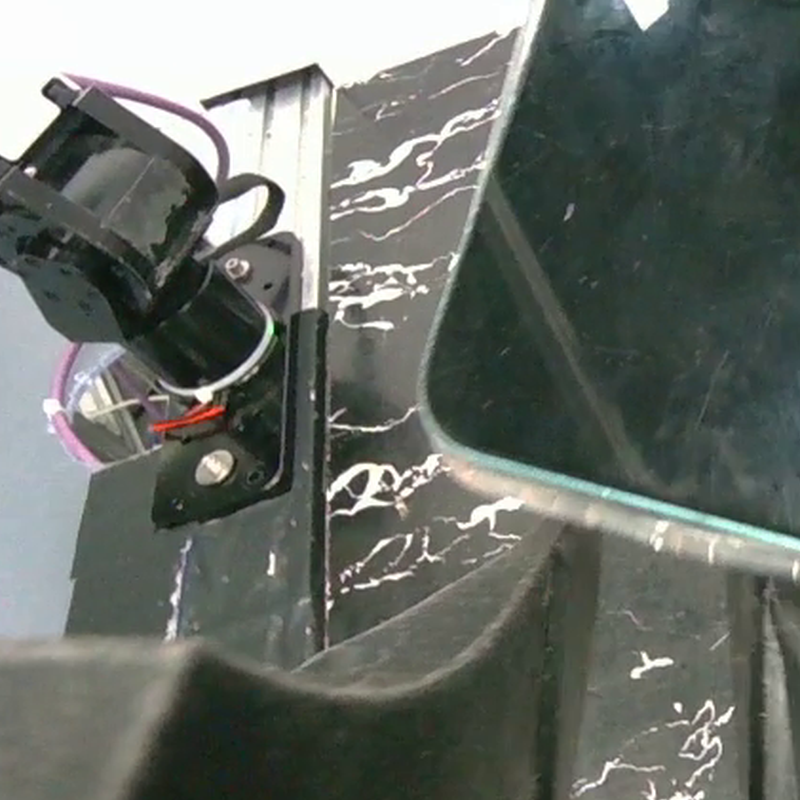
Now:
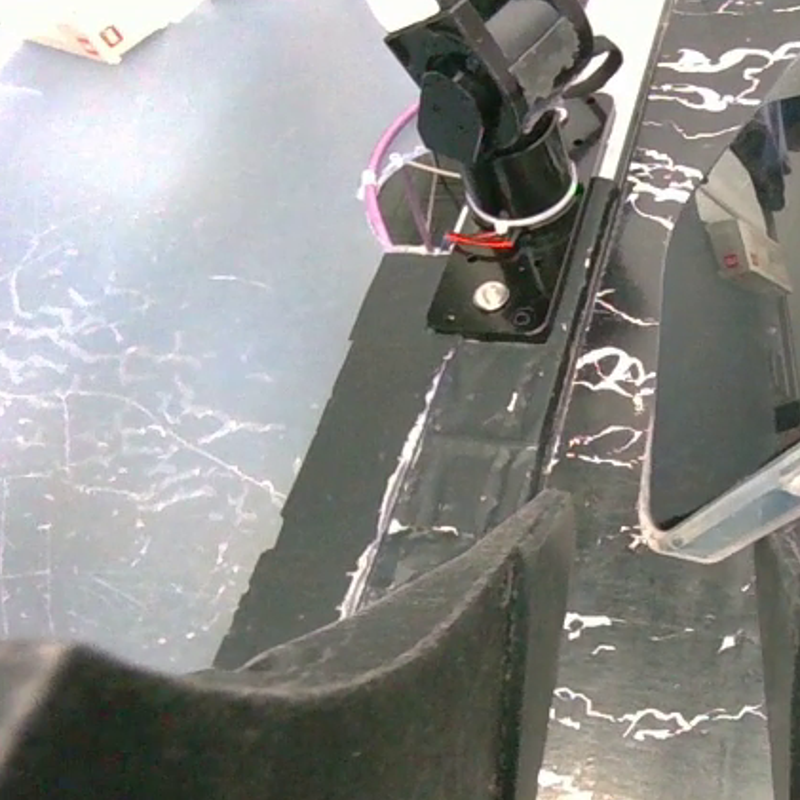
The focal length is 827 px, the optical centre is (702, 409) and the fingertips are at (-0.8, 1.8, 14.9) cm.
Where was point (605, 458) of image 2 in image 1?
[382, 577]
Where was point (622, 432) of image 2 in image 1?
[393, 542]
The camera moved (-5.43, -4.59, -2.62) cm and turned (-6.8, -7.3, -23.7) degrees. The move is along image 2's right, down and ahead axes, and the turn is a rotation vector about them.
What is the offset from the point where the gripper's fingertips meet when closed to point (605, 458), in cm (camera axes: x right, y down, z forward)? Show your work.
Same point in image 1: (382, 577)
Lens distortion: small
Without the rotation = (382, 577) rotated by (6.8, 7.3, 23.7) degrees = (479, 360)
Disparity in x = 479 - 605 = -126 px
Pixels from centre = 479 - 702 = -223 px
Depth = (focal length * move right - pixels from centre * move ahead) / disparity = (827 * (-5.43) - (-223) * (-2.62)) / (-126) = (-4490.61 - 584.26) / (-126) = -5074.87 / (-126) = 40.3 cm
Right of the camera = (x - centre x) * depth / focal length = (605 - 702) * 40.3 / 827 = -4.7 cm
Down from the camera = (y - centre y) * depth / focal length = (458 - 409) * 40.3 / 827 = 2.4 cm
Offset = (right, down, depth) - fingertips = (-4.7, 2.4, 40.3) - (-0.8, 1.8, 14.9) = (-3.9, 0.6, 25.4) cm
Between the fingers? no
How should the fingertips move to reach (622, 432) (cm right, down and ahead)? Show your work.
Same point in image 1: (393, 542)
Lens distortion: small
Without the rotation = (393, 542) rotated by (6.8, 7.3, 23.7) degrees = (500, 334)
Disparity in x = 500 - 622 = -122 px
Pixels from centre = 500 - 702 = -202 px
Depth = (focal length * move right - pixels from centre * move ahead) / disparity = (827 * (-5.43) - (-202) * (-2.62)) / (-122) = (-4490.61 - 529.24) / (-122) = -5019.85 / (-122) = 41.1 cm
Right of the camera = (x - centre x) * depth / focal length = (622 - 702) * 41.1 / 827 = -4.0 cm
Down from the camera = (y - centre y) * depth / focal length = (432 - 409) * 41.1 / 827 = 1.1 cm
Offset = (right, down, depth) - fingertips = (-4.0, 1.1, 41.1) - (-0.8, 1.8, 14.9) = (-3.2, -0.7, 26.2) cm
Between the fingers? no
